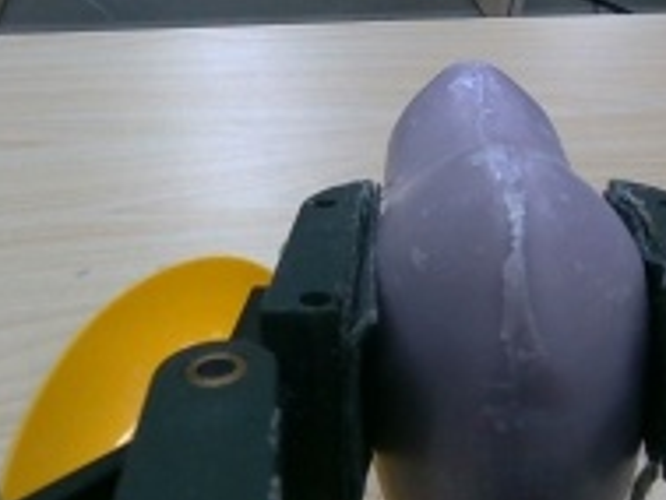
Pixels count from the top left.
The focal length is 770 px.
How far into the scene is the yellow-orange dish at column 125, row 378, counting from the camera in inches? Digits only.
9.7

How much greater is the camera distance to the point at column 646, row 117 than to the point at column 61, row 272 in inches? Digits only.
3.7

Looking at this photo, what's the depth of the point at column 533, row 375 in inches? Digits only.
2.8

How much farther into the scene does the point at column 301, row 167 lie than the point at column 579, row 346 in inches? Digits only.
12.0

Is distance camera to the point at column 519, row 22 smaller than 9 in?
nope

